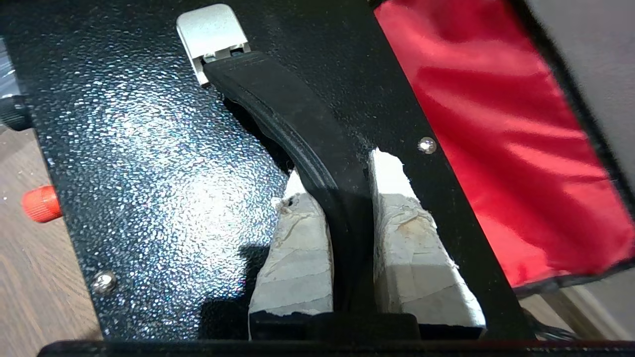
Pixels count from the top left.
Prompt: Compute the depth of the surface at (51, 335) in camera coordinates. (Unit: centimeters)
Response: 43.7

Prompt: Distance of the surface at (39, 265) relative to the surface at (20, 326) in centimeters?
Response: 7.9

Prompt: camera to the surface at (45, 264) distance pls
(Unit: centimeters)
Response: 45.7

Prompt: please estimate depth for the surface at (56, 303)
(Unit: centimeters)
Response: 44.4

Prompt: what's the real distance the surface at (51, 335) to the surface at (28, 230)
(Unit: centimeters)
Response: 15.6

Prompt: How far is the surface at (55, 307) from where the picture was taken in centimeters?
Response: 44.3

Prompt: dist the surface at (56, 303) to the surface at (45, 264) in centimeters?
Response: 6.0

